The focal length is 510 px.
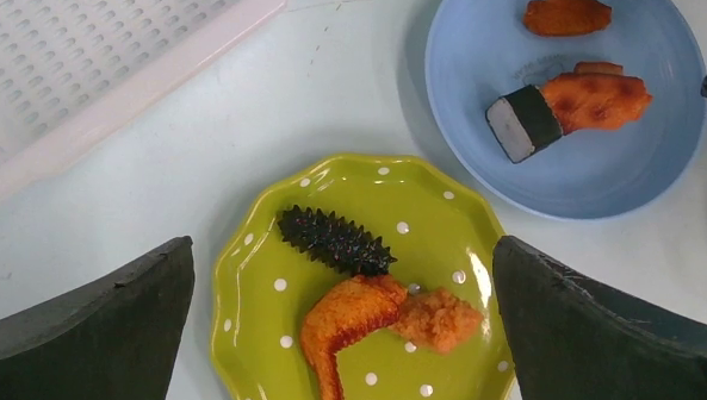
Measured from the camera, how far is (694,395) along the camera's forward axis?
64mm

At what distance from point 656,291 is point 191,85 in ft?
1.14

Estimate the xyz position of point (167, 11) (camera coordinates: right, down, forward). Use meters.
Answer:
(-0.127, -0.129, 0.344)

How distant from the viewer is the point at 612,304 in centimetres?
9.5

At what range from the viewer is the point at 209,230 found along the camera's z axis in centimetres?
32.9

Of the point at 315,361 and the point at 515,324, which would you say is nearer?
the point at 515,324

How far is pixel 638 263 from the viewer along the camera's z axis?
355mm

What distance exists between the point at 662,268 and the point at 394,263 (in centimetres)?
19.0

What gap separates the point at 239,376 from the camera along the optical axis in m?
0.30

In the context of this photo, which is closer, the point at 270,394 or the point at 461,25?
the point at 270,394

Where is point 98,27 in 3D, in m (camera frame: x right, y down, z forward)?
(-0.171, -0.116, 0.337)

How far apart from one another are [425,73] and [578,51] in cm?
11.7

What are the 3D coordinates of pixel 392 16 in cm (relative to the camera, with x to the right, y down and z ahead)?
(2.8, -13.2, 36.5)

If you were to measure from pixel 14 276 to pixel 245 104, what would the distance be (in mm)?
179

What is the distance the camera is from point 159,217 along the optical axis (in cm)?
32.7

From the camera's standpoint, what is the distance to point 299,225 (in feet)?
1.02

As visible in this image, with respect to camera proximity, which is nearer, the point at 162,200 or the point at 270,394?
the point at 270,394

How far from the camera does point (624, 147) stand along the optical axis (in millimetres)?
364

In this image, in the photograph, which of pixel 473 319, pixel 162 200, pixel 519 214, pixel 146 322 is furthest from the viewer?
pixel 519 214

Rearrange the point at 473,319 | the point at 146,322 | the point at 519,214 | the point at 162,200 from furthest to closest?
the point at 519,214, the point at 162,200, the point at 473,319, the point at 146,322

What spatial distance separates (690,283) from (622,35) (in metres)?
0.18

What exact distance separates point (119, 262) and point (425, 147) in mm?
212

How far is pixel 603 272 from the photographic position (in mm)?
352
